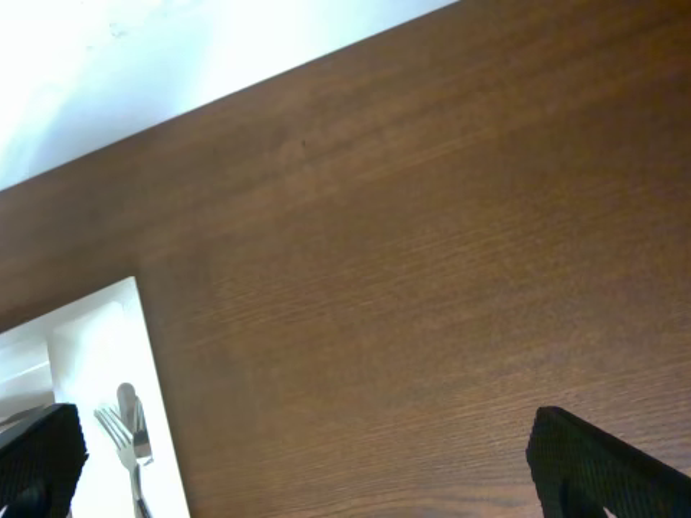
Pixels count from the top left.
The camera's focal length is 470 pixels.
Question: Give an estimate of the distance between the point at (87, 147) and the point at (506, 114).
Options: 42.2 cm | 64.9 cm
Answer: 42.2 cm

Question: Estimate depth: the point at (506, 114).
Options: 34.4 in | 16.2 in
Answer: 16.2 in

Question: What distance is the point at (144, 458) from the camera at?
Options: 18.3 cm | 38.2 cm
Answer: 38.2 cm

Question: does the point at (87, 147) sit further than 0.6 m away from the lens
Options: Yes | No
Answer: No

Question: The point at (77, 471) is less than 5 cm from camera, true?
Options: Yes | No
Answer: No

